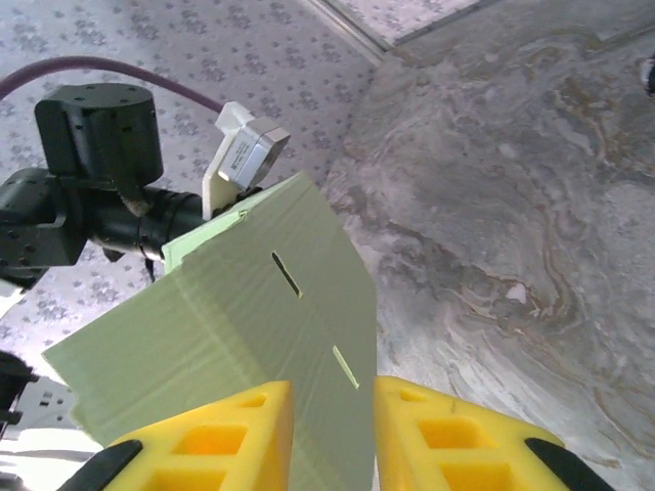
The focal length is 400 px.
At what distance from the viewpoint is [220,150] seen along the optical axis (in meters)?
0.257

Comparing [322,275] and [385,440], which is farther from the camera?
[322,275]

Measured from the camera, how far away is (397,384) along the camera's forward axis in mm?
85

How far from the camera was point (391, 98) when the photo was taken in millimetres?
753

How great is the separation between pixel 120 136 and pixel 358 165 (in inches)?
21.07

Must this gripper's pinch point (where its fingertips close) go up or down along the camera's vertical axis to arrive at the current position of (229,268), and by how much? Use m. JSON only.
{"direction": "up", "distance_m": 0.029}

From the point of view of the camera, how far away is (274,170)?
843 millimetres

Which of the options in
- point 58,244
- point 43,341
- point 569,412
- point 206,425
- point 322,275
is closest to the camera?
point 206,425

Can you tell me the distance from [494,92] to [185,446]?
56.8 centimetres

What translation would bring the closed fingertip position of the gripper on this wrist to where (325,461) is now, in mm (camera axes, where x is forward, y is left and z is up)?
(27, 2, -30)

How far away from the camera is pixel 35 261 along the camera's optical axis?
28.5cm

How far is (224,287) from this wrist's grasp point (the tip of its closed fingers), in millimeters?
45

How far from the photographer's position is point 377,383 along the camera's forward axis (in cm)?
8.7

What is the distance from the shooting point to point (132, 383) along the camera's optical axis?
0.350ft

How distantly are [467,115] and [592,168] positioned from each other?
0.712 ft

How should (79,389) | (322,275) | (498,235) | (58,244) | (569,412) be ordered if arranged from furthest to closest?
(498,235) → (569,412) → (58,244) → (322,275) → (79,389)

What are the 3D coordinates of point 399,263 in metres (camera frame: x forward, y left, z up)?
(0.543, -0.096, -0.024)

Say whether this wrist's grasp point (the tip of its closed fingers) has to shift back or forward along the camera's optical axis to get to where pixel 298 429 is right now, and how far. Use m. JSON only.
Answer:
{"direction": "forward", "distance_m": 0.024}

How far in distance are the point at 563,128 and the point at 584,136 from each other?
3.0 centimetres

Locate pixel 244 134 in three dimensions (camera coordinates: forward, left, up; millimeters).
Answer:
(248, 53, 69)

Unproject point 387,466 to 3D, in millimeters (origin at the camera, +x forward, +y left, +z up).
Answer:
(75, -11, -42)

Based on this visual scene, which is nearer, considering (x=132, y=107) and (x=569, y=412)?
(x=132, y=107)

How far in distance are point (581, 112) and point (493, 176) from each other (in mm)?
106

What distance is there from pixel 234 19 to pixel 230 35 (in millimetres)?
30

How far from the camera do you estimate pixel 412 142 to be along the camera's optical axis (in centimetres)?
63.5

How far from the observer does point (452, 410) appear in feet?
0.239
